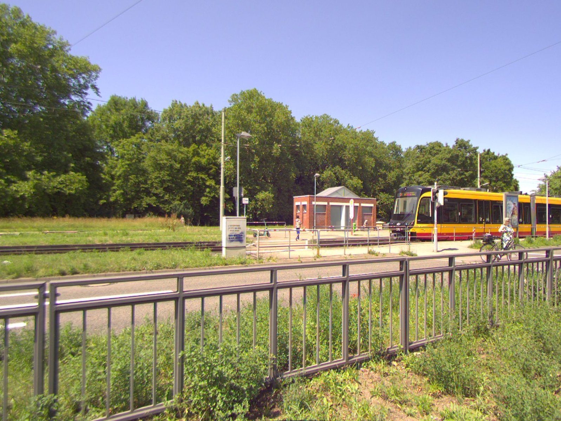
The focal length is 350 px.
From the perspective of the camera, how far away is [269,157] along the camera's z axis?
195ft

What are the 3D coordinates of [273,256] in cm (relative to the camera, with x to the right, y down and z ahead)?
(-25, 156, 1223)

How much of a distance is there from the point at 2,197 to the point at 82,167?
36.6ft

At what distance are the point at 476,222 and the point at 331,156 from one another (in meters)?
49.5

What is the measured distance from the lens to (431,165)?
5926 centimetres

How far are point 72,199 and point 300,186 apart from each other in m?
39.9

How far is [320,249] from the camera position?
14.7 meters

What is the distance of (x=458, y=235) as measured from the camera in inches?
841

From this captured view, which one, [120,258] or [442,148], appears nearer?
[120,258]

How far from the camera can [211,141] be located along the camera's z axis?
5678 centimetres

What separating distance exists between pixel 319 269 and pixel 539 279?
611cm

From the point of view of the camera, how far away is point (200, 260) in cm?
1085

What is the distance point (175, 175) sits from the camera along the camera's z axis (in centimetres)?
5112

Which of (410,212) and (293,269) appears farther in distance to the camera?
(410,212)

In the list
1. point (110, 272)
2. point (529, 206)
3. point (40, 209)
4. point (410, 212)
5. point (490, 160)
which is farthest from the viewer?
point (490, 160)

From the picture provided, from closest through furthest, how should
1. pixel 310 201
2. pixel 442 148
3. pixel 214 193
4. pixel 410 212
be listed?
pixel 410 212, pixel 310 201, pixel 214 193, pixel 442 148

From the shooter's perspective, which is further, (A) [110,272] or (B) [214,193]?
(B) [214,193]

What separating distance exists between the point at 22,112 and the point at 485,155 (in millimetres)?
80492

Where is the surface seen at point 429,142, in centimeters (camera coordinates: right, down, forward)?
(2896, -1274, 6545)

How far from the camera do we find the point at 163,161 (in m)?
54.4

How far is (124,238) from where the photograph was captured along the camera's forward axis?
729 inches

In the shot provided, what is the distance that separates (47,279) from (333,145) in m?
65.1

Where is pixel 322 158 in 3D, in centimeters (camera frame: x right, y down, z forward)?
(898, -1068, 7278)
